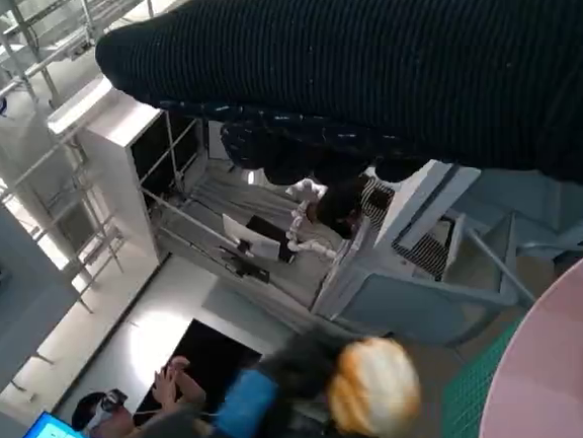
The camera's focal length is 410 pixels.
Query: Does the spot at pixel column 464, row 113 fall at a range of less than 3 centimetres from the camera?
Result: no
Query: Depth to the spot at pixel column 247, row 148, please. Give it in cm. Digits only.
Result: 10.3
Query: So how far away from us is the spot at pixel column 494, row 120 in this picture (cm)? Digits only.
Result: 6.1
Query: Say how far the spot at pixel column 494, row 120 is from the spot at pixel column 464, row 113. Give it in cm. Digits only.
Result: 0.4
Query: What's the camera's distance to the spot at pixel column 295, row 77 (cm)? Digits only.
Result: 6.9
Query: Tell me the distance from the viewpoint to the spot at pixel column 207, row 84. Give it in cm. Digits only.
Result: 7.5
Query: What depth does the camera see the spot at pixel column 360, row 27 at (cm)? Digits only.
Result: 6.4
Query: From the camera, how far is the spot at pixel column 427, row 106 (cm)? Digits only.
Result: 6.4
